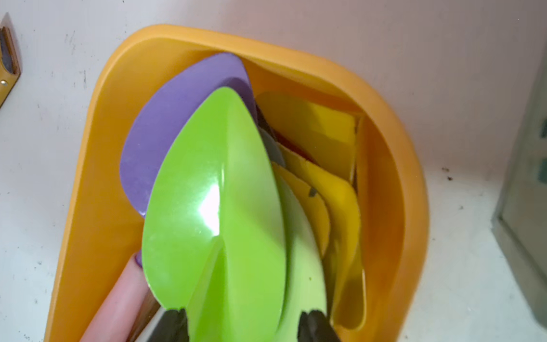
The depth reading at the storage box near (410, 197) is 9.6 cm.
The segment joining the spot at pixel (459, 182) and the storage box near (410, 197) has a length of 6.4 cm.
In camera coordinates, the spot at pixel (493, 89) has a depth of 13.8 cm.
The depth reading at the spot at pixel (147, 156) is 16.0 cm.
